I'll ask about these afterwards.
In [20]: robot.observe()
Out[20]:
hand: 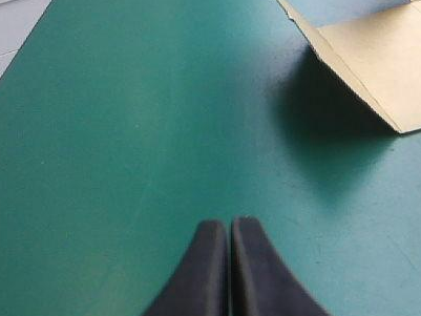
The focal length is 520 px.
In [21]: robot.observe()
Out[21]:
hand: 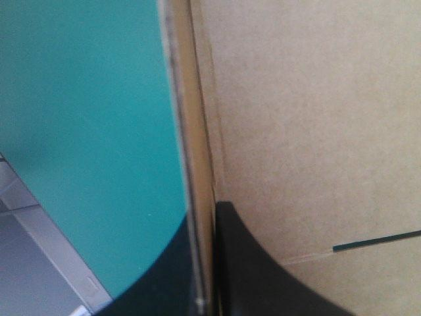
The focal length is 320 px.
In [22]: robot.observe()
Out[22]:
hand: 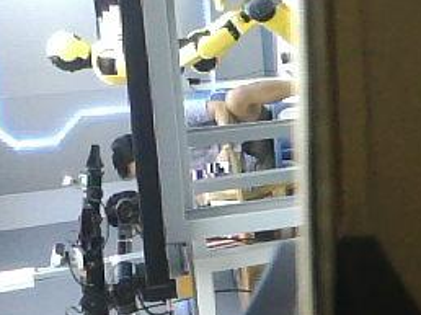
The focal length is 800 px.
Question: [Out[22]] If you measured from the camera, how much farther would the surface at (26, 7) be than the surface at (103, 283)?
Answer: 3.055 m

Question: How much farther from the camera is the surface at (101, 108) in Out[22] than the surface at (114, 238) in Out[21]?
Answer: 4.727 m

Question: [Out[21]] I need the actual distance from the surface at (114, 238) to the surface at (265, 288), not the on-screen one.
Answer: 0.332 m

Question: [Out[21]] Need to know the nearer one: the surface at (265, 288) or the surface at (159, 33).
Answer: the surface at (265, 288)

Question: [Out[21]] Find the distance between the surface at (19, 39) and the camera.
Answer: 0.338 m

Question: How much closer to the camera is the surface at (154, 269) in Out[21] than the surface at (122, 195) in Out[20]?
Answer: 0.304 m

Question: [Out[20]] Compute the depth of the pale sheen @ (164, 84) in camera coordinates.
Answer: 0.479 m

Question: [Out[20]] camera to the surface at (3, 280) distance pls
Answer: 0.340 m

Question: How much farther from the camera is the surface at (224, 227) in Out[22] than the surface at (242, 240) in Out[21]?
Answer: 1.530 m

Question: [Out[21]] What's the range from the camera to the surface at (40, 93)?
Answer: 0.348 m

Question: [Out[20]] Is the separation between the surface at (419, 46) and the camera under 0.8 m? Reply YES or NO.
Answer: YES

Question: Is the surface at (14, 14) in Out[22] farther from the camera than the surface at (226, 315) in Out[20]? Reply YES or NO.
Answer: YES

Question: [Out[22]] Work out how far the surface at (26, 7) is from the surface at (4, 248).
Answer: 1.435 m

